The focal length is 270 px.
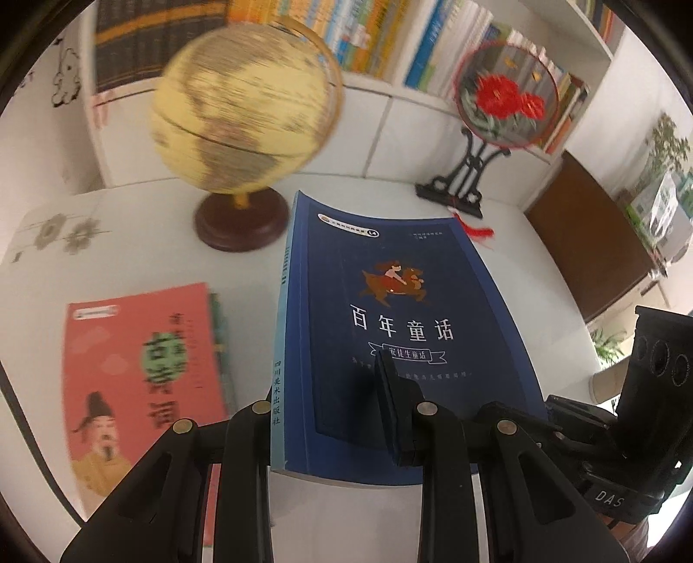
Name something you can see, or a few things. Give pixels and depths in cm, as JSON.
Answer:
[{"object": "pink book", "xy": [139, 368], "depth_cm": 16.2}, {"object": "blue book", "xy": [403, 329], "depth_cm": 16.2}, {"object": "white table", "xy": [143, 243], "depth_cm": 28.9}]

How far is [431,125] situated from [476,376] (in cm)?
43.4

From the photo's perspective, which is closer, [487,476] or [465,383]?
[487,476]

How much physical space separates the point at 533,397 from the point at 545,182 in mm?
701

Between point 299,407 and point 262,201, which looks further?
point 262,201

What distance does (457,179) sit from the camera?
1.510 ft

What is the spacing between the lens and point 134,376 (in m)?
0.157

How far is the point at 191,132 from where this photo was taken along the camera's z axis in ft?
0.509

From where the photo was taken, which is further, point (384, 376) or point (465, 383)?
point (465, 383)

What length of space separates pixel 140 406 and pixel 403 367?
0.651 ft

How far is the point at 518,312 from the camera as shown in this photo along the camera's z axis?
1.267 feet

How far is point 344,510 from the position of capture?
0.188m

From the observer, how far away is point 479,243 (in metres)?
0.458

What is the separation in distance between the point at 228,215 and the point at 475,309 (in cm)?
30.9

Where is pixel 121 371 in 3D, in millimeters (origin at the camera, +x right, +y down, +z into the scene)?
(-183, 68, 154)

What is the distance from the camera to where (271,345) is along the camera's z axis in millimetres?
266

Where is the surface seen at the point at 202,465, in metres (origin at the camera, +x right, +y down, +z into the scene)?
(-0.045, 0.056, 0.061)

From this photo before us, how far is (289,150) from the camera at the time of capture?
0.678 feet
